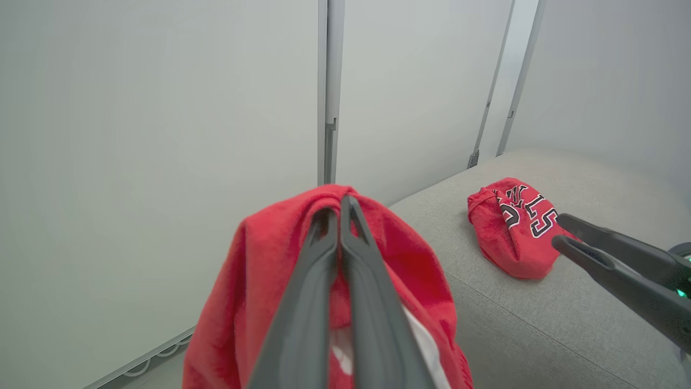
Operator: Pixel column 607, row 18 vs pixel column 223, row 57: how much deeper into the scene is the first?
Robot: 19.2 inches
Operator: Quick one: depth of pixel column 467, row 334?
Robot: 15.4 inches
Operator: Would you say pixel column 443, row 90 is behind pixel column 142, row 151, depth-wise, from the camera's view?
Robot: yep
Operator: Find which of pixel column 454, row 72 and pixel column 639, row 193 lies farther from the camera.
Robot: pixel column 454, row 72
